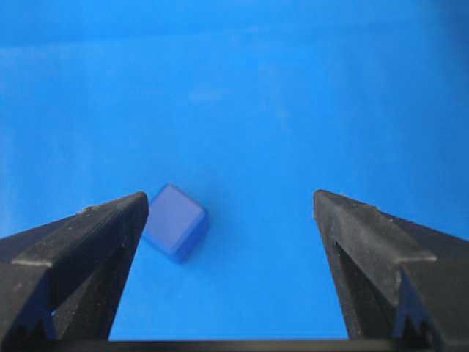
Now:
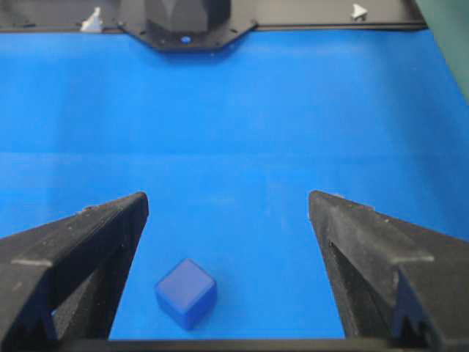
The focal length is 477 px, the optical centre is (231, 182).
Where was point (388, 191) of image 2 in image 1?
[405, 72]
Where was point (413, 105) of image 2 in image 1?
out of view
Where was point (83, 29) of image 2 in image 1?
out of view
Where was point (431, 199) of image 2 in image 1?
[458, 79]
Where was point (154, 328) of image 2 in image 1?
[139, 266]
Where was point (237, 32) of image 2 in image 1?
out of view
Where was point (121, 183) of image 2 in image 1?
[78, 86]
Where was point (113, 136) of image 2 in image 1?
[59, 20]
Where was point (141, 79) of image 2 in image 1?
out of view
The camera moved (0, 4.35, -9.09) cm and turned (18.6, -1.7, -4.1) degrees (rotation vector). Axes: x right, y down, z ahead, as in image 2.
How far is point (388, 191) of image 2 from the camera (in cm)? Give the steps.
In image 1: (405, 72)
Lens distortion: small
Corrected for the turn = (405, 72) rotated by (-18.6, 1.7, 4.1) degrees = (420, 242)
Disparity in y = 242 - 191 = 51 px
Pixels from centre = 242 - 182 = 60 px
Depth = (focal length * move down - pixels from centre * move ahead) / disparity = (477 * 4.35 - 60 * (-9.09)) / 51 = (2074.95 - (-545.4)) / 51 = 2620.35 / 51 = 51.4 cm
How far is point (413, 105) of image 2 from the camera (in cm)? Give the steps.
In image 1: out of view, so can't triangulate
Depth ~ 60.8 cm
